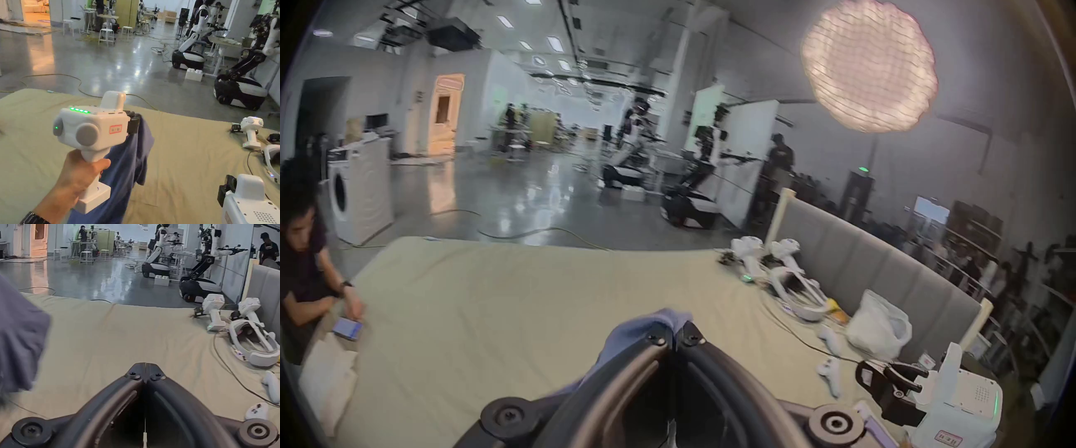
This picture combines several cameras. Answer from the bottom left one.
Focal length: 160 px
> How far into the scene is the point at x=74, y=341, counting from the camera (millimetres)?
approx. 624 millimetres
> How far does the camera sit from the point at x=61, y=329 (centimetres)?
approx. 68.4 centimetres
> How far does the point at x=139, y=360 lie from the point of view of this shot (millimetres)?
approx. 580 millimetres
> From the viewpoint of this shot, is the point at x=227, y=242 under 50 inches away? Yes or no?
no
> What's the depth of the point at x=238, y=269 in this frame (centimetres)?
approx. 234.0 centimetres
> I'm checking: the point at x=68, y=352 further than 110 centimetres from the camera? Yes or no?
no
